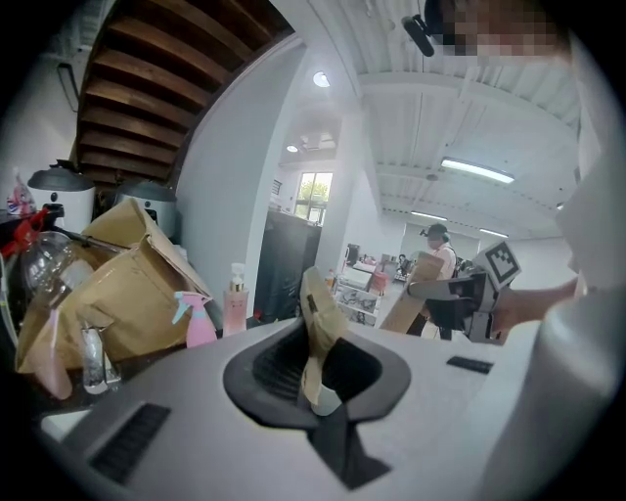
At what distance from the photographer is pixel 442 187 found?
9.049ft

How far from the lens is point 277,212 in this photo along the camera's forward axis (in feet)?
3.221

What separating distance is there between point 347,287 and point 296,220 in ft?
2.666

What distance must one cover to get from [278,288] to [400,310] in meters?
0.977

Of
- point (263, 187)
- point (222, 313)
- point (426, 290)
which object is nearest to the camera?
point (426, 290)

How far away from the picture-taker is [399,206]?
13.827ft

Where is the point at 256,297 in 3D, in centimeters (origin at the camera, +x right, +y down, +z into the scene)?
(-41.7, 37.1, 102.3)

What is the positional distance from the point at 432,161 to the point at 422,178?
16.35 inches

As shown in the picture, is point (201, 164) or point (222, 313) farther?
point (201, 164)

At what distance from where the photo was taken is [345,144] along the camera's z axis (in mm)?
1370

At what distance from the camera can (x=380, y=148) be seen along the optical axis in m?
2.255

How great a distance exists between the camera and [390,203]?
4.303 metres

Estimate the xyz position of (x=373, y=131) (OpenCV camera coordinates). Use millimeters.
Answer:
(961, -1861, 1885)

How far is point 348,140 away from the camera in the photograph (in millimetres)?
1357

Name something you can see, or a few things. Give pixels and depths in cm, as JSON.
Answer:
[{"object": "packet", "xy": [317, 329], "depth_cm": 8.2}]

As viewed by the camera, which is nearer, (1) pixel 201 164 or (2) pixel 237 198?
(2) pixel 237 198

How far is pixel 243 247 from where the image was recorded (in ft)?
2.425

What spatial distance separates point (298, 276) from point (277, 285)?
1.038ft
